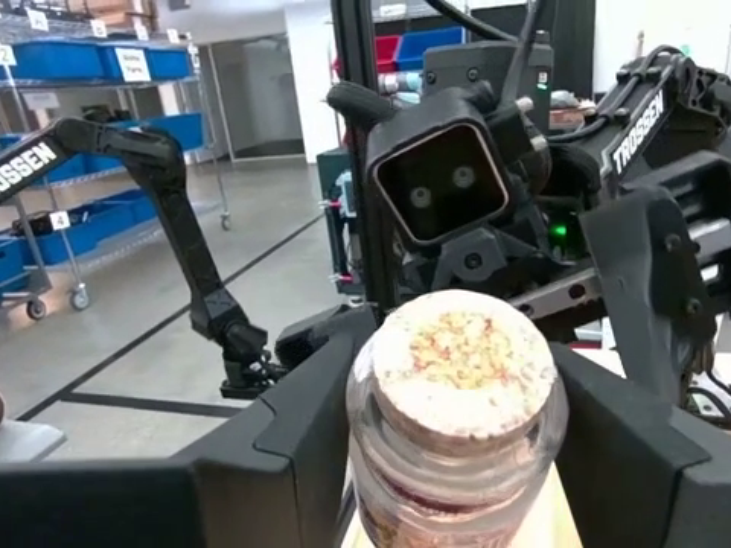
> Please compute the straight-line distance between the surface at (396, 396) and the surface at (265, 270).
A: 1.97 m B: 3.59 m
B
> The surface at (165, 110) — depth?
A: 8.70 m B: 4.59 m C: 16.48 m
B
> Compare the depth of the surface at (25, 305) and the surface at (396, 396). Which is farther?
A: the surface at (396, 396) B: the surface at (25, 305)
B
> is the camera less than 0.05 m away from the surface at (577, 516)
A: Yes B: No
B
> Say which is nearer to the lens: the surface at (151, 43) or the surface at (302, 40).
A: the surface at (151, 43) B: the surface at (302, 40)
A
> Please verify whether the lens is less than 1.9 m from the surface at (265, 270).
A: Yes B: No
B
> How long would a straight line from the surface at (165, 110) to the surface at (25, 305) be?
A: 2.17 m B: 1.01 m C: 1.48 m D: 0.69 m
A
